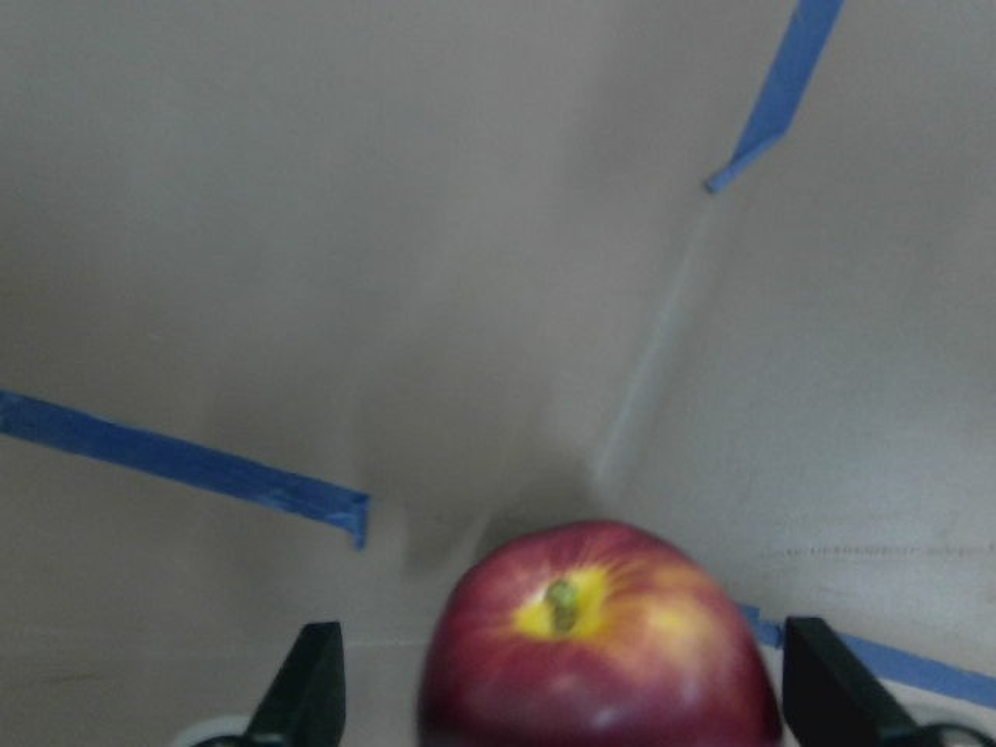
The apple lies roughly 3 cm from the fingertips.
